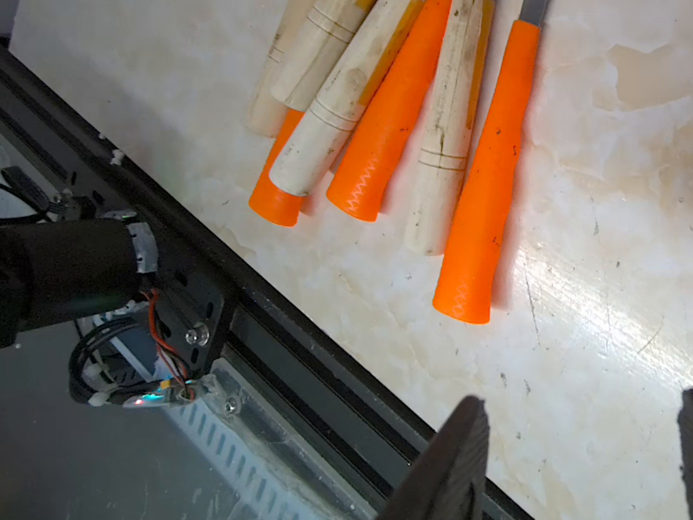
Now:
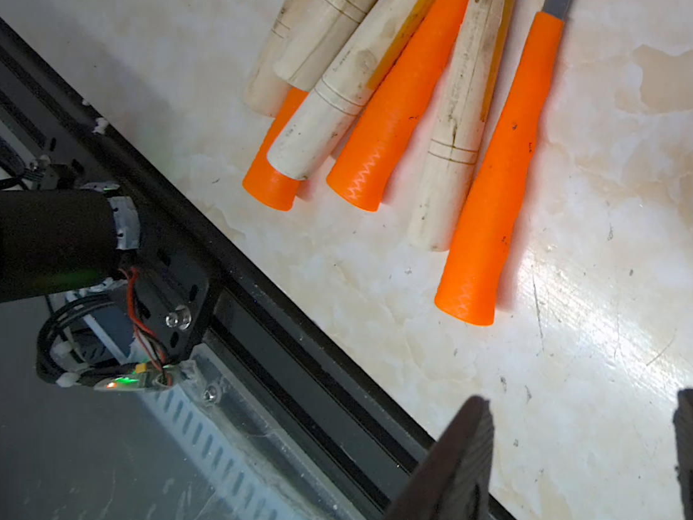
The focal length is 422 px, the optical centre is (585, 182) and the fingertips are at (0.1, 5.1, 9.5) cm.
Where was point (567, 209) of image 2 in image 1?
[553, 207]
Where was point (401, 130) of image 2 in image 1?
[393, 142]
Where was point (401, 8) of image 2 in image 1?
[386, 26]
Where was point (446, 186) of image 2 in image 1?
[437, 193]
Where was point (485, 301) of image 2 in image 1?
[481, 300]
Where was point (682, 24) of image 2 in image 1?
[653, 22]
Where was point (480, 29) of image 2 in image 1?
[461, 41]
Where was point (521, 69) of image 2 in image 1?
[502, 76]
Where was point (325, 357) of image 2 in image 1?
[335, 364]
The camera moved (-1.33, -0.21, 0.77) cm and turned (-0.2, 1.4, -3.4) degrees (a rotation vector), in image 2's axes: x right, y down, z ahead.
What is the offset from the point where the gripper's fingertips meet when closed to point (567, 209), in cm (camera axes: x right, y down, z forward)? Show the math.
In image 1: (553, 207)
Lens distortion: small
With the camera's turn undone = (553, 207) rotated by (0.2, -1.4, 3.4) degrees = (541, 203)
Parallax in x = 541 - 567 = -26 px
Pixels from centre = 541 - 585 = -44 px
Depth = (focal length * move right - pixels from centre * move ahead) / parallax = (422 * (-1.33) - (-44) * 0.77) / (-26) = (-561.26 - (-33.88)) / (-26) = -527.38 / (-26) = 20.3 cm
Right of the camera = (x - centre x) * depth / focal length = (567 - 585) * 20.3 / 422 = -0.9 cm
Down from the camera = (y - centre y) * depth / focal length = (209 - 182) * 20.3 / 422 = 1.3 cm
Offset = (right, down, depth) - fingertips = (-0.9, 1.3, 20.3) - (0.1, 5.1, 9.5) = (-1.0, -3.8, 10.8) cm
Would the fingertips close on that exact spot? no
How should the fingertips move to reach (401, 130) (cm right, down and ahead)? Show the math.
In image 1: (393, 142)
Lens distortion: small
With the camera's turn undone = (393, 142) rotated by (0.2, -1.4, 3.4) degrees = (383, 128)
Parallax in x = 383 - 401 = -18 px
Pixels from centre = 383 - 585 = -202 px
Depth = (focal length * move right - pixels from centre * move ahead) / parallax = (422 * (-1.33) - (-202) * 0.77) / (-18) = (-561.26 - (-155.54)) / (-18) = -405.72 / (-18) = 22.5 cm
Right of the camera ≈ -9.8 cm
Down from the camera ≈ -2.6 cm
Offset = (right, down, depth) - fingertips = (-9.8, -2.6, 22.5) - (0.1, 5.1, 9.5) = (-9.9, -7.7, 13.0) cm
Would the fingertips close on that exact spot? no
